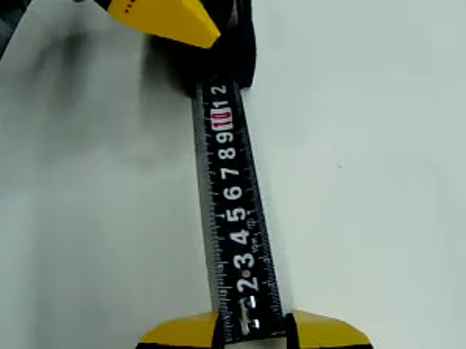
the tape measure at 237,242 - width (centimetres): 2.4
